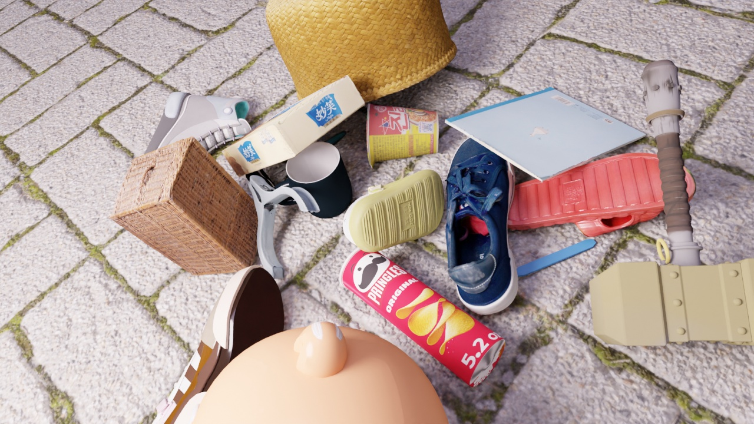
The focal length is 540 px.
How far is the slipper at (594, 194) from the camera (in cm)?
73.3
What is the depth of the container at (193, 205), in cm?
78.4
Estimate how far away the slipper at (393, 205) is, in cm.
75.8
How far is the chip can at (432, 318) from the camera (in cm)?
68.2
